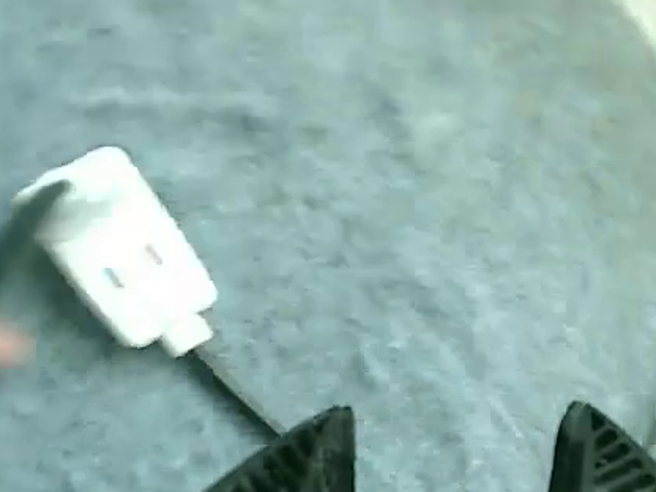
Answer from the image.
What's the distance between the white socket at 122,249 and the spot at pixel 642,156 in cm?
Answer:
16.8 cm
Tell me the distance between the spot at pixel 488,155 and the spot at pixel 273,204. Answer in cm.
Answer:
7.1 cm
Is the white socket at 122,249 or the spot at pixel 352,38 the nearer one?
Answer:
the white socket at 122,249
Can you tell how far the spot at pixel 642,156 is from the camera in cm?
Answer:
23.5 cm
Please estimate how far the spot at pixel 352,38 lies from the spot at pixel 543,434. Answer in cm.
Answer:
13.9 cm
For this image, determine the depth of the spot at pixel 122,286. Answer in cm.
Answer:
19.3 cm
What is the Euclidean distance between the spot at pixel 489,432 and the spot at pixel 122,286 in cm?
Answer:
11.6 cm
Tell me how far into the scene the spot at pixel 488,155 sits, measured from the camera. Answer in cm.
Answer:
22.9 cm
